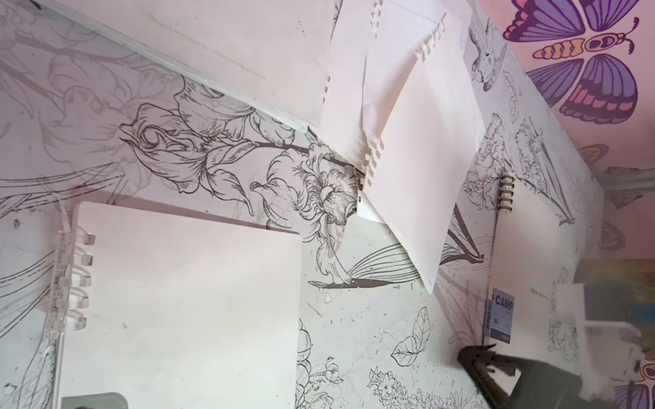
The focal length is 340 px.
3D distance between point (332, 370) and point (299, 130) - 17.2 centimetres
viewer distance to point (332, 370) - 25.6 centimetres
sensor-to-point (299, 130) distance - 25.5 centimetres
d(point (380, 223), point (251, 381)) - 16.7 centimetres
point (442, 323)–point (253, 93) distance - 28.2 centimetres
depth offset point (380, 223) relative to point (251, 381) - 10.8 centimetres
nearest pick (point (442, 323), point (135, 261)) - Point (135, 261)
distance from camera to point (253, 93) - 22.3 centimetres
